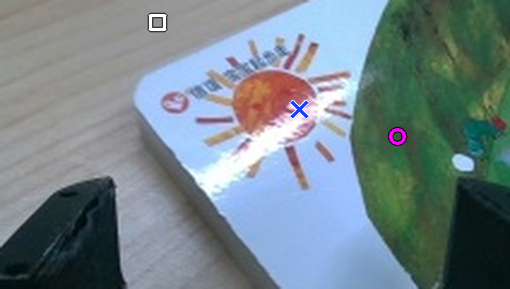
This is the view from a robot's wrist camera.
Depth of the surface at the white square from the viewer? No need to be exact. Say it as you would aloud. six inches
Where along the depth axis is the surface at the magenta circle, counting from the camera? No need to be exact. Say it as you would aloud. five inches
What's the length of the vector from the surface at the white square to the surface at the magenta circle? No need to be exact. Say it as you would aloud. three inches
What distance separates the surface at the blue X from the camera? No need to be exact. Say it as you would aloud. five inches
